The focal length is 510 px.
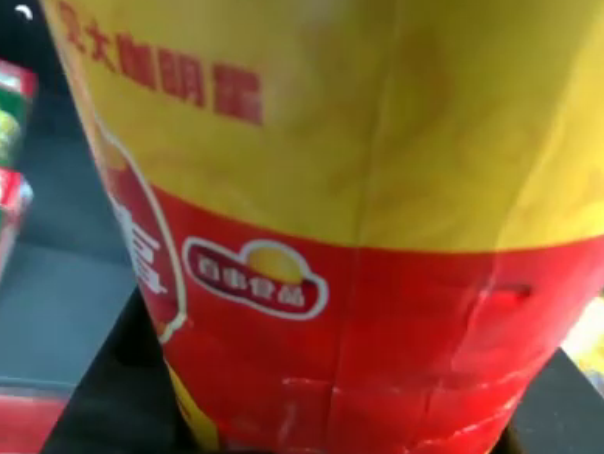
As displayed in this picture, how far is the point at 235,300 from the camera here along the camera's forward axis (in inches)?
2.16

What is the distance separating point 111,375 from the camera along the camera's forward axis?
0.265 ft

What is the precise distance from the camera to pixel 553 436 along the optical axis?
76 millimetres

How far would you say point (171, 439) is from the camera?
2.88 inches

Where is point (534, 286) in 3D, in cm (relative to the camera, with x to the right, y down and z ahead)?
(2.3, 0.6, 5.1)

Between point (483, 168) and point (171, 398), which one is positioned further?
point (171, 398)

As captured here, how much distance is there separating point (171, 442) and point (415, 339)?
4.1 centimetres

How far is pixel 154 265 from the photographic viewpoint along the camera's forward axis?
2.28 inches

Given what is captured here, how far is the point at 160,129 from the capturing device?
4.5 centimetres

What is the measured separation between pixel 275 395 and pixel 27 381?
0.297m

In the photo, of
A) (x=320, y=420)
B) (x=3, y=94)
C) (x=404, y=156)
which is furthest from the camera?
(x=3, y=94)

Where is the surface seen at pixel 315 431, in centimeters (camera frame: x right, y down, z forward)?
(0.2, 2.7, 6.7)

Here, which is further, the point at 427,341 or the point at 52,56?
the point at 52,56

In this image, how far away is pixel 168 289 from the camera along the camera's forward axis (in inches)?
2.33

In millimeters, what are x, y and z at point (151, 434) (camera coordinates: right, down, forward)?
(-23, 31, 73)

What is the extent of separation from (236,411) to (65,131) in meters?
0.476

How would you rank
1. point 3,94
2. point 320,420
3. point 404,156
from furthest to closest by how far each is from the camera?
1. point 3,94
2. point 320,420
3. point 404,156

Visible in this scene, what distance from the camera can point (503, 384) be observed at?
0.209 ft

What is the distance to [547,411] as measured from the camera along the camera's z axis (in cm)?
8.0

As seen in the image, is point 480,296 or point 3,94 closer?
point 480,296

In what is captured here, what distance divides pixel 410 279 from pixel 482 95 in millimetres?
19

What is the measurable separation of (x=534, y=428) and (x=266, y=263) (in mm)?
54

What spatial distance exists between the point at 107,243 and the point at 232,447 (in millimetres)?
390
